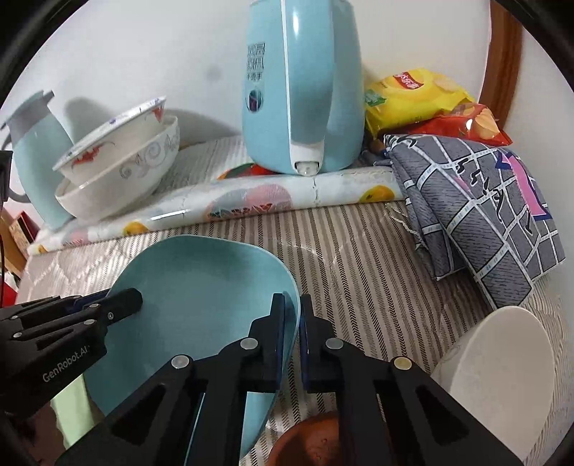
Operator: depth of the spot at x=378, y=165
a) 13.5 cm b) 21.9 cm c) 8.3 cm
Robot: b
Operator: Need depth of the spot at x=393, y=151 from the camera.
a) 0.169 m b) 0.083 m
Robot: a
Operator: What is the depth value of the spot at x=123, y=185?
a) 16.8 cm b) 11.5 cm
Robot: a
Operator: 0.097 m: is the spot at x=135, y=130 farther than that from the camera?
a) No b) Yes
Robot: b
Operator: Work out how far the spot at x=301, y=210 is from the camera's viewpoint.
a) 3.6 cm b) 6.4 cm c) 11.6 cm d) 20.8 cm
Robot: d
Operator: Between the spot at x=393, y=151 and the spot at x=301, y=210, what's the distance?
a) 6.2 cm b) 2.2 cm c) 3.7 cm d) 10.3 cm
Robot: d
